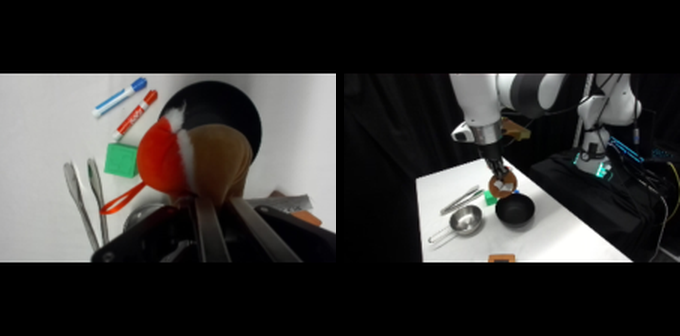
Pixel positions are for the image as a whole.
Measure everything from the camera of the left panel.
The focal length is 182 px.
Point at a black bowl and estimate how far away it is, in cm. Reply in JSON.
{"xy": [233, 113], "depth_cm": 34.0}
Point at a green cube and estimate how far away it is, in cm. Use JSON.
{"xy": [120, 159], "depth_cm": 33.8}
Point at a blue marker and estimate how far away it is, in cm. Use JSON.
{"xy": [120, 98], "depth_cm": 35.5}
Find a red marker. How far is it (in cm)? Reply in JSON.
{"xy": [137, 114], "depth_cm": 35.8}
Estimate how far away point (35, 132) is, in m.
0.394
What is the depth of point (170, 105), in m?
0.312
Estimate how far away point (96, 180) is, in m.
0.393
